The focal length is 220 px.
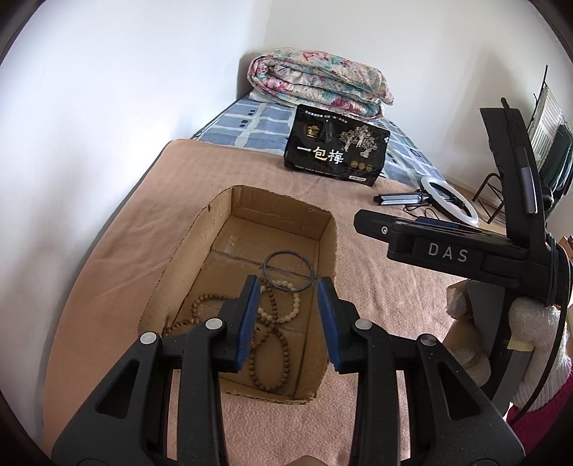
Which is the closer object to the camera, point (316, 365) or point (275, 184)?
point (316, 365)

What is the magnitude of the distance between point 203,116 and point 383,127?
3.374 ft

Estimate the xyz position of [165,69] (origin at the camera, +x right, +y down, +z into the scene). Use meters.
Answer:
(-0.267, -0.343, 0.339)

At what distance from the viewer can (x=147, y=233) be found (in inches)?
11.70

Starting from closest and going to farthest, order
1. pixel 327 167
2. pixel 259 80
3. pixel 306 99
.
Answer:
pixel 327 167 → pixel 259 80 → pixel 306 99

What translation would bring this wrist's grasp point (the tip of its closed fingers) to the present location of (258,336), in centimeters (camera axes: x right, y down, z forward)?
(-3.2, 9.0, 9.6)

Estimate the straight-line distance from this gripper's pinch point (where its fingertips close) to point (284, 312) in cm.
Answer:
14.5

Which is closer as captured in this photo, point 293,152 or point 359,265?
point 359,265

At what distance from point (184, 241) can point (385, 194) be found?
0.43 m

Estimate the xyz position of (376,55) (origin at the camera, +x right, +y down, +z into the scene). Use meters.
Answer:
(0.611, -1.168, 1.090)

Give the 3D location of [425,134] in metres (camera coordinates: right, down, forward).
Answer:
(1.135, -0.746, 1.442)

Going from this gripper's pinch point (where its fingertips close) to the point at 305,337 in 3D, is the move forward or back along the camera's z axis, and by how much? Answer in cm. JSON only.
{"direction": "forward", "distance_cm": 10.7}

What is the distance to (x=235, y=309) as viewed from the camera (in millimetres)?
88

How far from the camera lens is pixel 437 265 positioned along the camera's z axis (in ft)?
0.28

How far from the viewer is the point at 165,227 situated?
313mm

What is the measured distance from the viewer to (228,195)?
324 mm

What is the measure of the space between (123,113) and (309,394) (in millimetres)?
477

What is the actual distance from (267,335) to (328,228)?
176 millimetres

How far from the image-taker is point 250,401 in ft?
0.58

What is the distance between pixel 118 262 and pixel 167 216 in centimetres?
11.7

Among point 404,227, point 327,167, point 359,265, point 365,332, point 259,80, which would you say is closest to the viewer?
point 365,332

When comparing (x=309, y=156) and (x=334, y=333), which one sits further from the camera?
(x=309, y=156)

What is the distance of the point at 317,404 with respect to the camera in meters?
0.18

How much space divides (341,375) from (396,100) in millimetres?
1720

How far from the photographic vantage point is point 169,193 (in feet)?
1.21

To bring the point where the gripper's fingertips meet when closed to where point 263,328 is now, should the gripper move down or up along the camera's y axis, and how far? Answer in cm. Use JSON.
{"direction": "down", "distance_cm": 8.4}

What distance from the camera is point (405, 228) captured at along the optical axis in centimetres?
9.5
